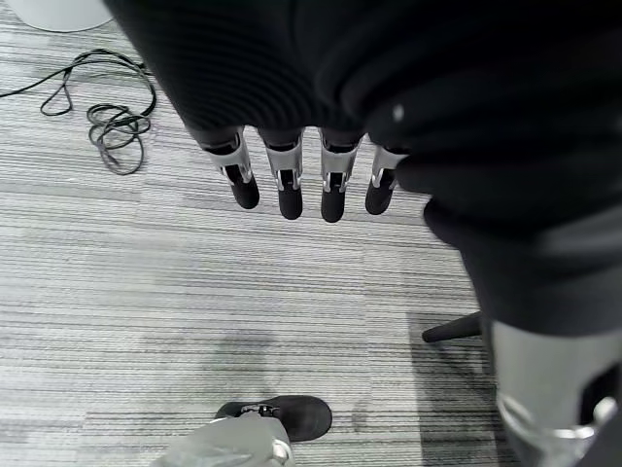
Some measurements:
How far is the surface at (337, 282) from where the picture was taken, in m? 0.596 metres.
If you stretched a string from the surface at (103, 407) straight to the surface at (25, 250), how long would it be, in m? 0.310 metres.
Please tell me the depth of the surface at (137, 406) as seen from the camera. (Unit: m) 0.486 metres.
